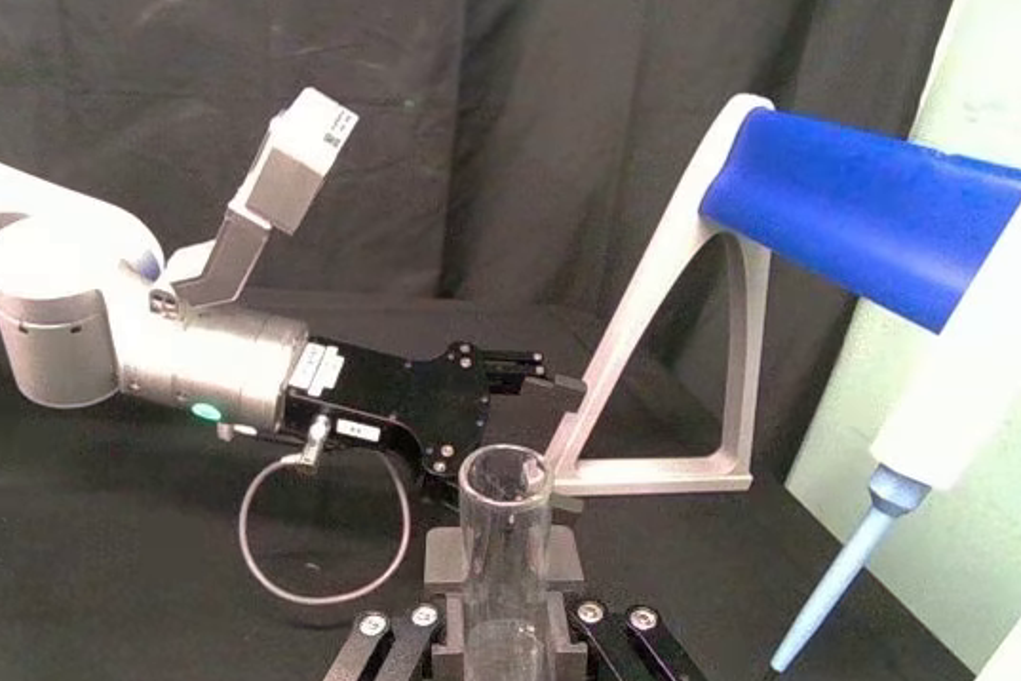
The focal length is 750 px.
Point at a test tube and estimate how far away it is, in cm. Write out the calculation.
Position in the image: (502, 476)
Edges: (465, 574), (543, 574)
Apparent size = 543 − 465 = 78 px
Actual size ≈ 1.4 cm
Distance = focal length × actual size ÷ apparent size = 750 × 1.4 ÷ 78 = 13.5 cm
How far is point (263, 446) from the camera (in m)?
0.529
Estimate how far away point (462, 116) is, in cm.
79.2
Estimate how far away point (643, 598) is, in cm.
45.0
